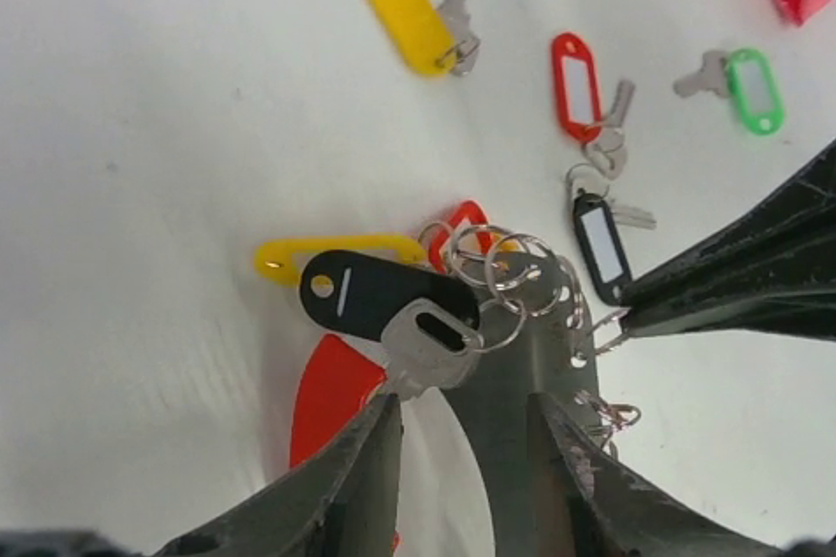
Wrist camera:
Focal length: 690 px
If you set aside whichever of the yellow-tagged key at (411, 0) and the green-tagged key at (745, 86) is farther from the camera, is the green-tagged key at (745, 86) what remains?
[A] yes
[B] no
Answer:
B
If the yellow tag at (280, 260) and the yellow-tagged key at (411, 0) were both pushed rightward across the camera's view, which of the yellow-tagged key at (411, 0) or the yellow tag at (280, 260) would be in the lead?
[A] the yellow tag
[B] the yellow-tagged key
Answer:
B
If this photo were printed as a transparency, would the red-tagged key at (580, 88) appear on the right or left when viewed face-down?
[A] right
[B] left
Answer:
B
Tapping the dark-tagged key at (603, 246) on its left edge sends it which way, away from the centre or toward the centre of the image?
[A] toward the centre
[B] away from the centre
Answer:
B
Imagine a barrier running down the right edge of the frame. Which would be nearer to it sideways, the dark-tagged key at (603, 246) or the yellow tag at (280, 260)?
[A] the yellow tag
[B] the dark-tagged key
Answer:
B
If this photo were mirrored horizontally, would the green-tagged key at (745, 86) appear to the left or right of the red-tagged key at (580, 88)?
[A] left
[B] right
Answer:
A
